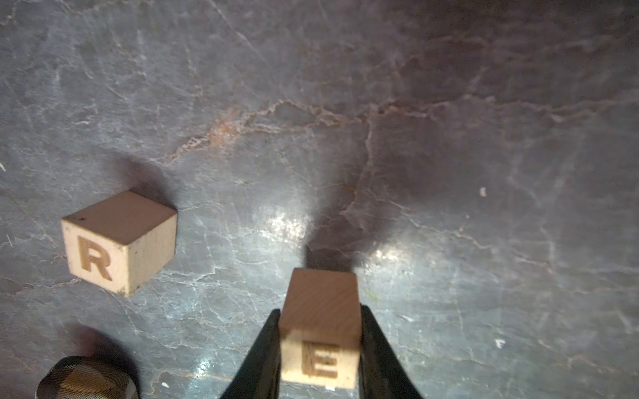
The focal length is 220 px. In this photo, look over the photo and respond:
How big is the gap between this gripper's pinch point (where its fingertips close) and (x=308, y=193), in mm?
52

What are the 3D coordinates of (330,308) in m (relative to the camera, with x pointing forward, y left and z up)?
(0.085, -0.006, -0.040)

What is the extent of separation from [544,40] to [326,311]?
0.11 m

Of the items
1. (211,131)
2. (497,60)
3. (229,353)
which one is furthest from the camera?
(229,353)

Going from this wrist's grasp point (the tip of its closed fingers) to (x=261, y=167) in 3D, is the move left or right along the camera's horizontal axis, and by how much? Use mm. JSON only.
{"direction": "left", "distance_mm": 25}

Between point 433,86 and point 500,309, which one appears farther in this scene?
point 500,309

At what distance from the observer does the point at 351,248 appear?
10.7 centimetres

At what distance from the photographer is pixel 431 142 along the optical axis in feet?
0.28

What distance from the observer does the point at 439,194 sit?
9.1 centimetres

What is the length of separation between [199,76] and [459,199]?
0.373ft

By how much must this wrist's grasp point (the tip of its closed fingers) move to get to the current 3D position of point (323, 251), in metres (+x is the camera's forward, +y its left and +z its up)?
(0.015, -0.003, 0.025)

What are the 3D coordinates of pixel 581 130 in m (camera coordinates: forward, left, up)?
(0.075, -0.089, 0.020)

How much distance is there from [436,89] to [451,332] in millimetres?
111

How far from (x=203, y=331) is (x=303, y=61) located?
0.539ft

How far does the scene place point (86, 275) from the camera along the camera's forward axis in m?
0.10

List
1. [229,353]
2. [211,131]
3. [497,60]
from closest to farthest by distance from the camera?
1. [497,60]
2. [211,131]
3. [229,353]

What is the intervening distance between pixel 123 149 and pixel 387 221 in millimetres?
129

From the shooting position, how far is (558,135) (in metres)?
0.08

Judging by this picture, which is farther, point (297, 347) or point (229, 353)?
point (229, 353)

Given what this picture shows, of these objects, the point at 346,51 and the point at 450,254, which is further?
the point at 450,254

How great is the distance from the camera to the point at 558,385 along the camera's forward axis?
0.12m

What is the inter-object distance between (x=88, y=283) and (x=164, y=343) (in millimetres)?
65

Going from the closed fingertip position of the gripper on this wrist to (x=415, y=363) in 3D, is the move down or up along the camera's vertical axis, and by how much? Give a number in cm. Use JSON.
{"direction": "down", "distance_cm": 4.0}

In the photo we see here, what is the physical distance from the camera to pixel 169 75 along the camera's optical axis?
0.09 metres

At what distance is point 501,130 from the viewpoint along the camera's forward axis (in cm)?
7.9

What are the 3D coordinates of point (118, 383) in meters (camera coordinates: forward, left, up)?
(0.167, 0.147, -0.131)

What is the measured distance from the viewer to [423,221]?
0.315 ft
